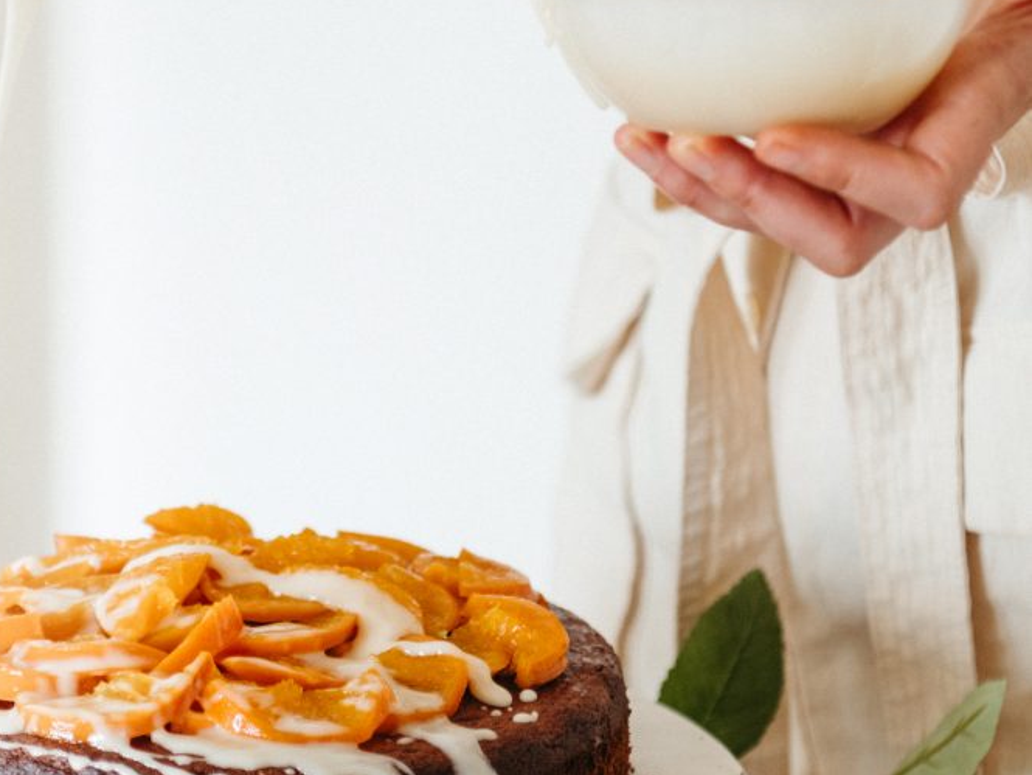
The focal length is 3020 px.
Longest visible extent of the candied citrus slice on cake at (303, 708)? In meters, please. 0.055 m
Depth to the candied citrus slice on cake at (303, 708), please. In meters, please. 0.880 m
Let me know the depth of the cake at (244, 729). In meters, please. 0.870 m
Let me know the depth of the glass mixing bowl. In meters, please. 0.823 m
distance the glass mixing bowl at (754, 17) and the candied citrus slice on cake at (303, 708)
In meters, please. 0.237 m
